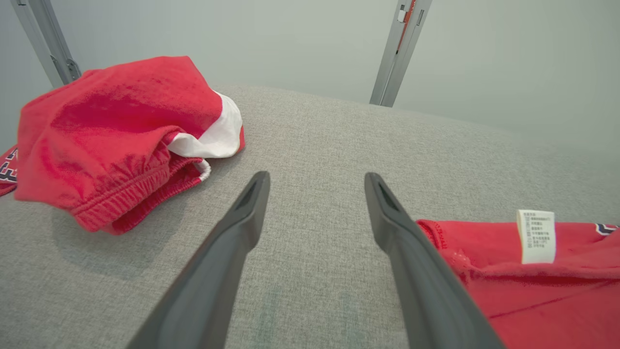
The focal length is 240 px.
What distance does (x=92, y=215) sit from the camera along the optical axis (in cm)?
11.9

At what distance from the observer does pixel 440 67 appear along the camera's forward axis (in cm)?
63.0

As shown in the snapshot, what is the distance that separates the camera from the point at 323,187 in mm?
225

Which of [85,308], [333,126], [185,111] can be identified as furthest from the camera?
[333,126]

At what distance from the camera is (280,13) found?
0.595 metres

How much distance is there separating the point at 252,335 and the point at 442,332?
0.407ft

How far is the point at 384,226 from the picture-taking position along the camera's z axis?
3.17 inches

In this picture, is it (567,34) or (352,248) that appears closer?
(352,248)

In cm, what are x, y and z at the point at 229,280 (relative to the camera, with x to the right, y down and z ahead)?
(-2.3, 3.3, 6.8)

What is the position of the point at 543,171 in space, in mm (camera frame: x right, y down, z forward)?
(306, 6, 297)

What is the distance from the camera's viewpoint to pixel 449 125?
0.379 m

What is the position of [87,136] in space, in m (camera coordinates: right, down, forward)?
(-0.129, -0.018, 0.133)

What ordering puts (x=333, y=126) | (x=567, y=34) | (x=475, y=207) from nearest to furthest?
(x=475, y=207) < (x=333, y=126) < (x=567, y=34)

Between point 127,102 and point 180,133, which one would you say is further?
point 180,133

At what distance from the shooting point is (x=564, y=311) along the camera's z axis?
15.5cm

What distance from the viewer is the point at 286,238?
7.17 inches

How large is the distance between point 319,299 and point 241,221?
10.7cm

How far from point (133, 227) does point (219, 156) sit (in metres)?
0.084

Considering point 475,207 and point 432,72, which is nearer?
point 475,207

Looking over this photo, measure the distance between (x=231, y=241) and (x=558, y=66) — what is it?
2.934ft

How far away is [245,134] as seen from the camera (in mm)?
279

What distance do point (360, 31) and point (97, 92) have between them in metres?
0.611

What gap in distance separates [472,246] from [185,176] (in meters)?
0.244
